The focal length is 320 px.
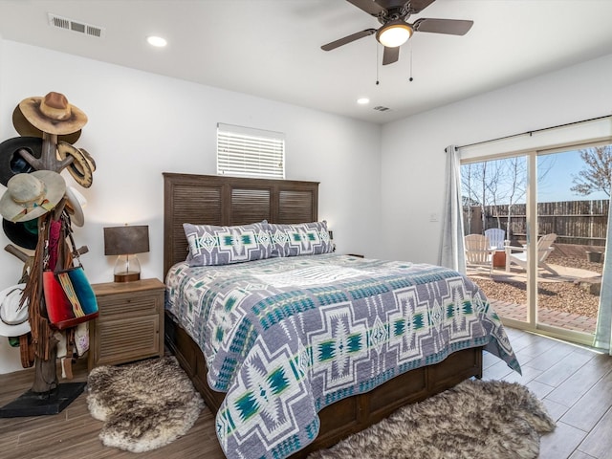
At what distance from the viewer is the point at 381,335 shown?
186 cm

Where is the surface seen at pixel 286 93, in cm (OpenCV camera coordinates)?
(-23, -162, 382)

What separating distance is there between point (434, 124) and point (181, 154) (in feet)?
10.9

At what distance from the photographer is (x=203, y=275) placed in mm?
2531

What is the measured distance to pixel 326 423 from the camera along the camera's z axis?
1706mm

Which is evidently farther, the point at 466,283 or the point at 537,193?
the point at 537,193

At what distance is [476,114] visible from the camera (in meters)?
3.95

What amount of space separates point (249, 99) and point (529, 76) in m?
3.08

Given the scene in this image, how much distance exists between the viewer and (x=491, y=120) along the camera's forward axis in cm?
381

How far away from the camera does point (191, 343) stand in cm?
238

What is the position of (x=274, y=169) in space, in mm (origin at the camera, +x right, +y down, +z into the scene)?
(-399, -767, 4121)

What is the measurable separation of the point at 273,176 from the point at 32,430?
10.3ft

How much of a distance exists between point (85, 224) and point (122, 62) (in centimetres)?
157

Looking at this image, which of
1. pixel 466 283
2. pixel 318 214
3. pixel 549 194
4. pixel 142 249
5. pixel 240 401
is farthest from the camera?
pixel 318 214

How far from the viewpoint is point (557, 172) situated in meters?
3.42

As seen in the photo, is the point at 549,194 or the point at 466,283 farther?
the point at 549,194

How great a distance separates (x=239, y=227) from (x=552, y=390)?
2903 mm

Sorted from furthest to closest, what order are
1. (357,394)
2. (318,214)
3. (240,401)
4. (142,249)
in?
(318,214) → (142,249) → (357,394) → (240,401)

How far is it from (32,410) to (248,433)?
165 cm

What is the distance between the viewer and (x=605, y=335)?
2.97 m

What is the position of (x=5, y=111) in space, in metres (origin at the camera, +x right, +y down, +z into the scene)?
(-2.48, -0.97, 2.65)

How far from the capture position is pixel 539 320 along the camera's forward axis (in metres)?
3.56

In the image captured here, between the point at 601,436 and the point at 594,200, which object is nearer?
the point at 601,436
